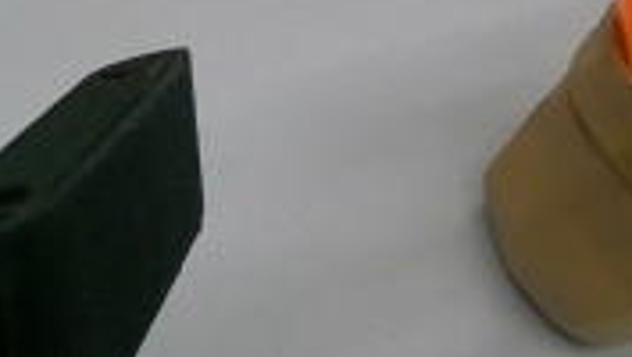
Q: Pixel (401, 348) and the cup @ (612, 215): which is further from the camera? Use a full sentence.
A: Of pixel (401, 348) and the cup @ (612, 215), the more distant from the viewpoint is pixel (401, 348).
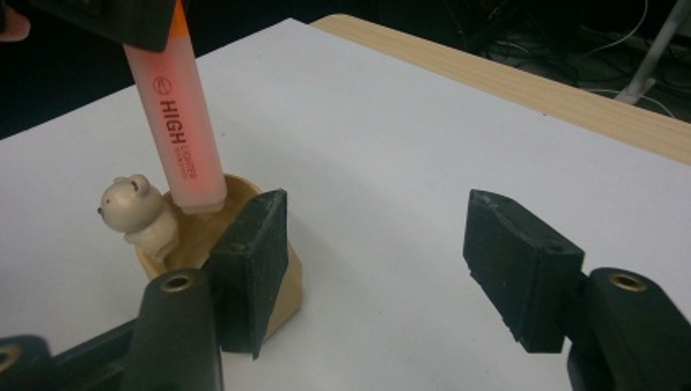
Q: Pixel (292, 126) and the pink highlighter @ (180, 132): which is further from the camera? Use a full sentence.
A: Of pixel (292, 126) and the pink highlighter @ (180, 132), the more distant from the viewpoint is pixel (292, 126).
